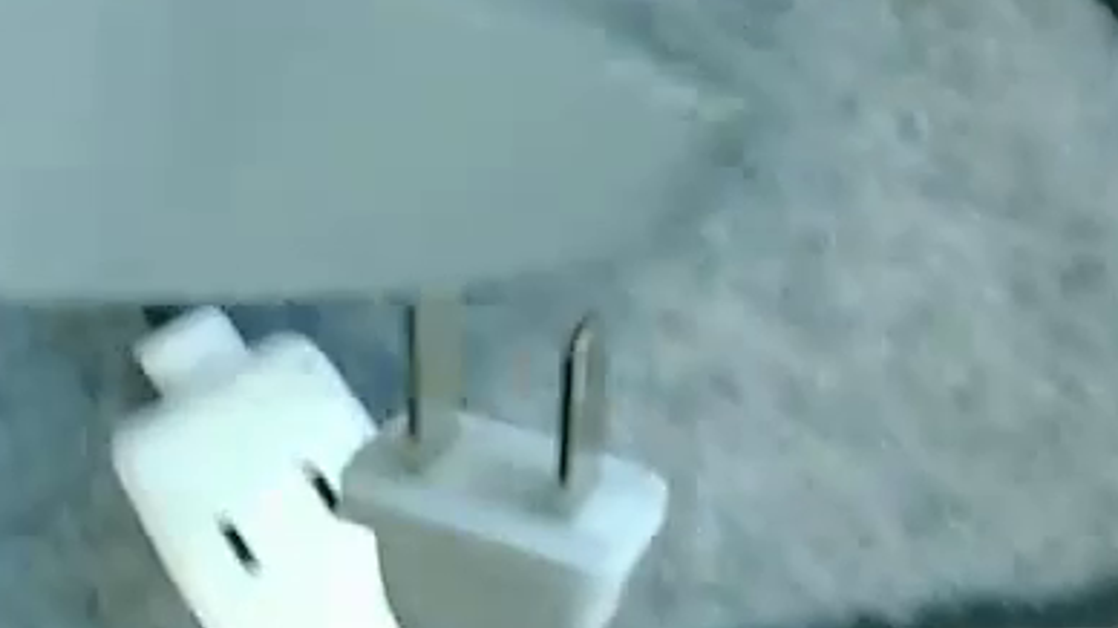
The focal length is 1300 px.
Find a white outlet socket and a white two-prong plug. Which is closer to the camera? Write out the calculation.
White outlet socket: at (246, 508), depth ≈ 15.7 cm
White two-prong plug: at (499, 531), depth ≈ 10.1 cm
Comparison: 10.1 < 15.7
Closer: white two-prong plug
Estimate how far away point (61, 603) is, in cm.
17.2
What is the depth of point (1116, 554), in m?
0.194
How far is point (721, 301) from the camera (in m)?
0.184
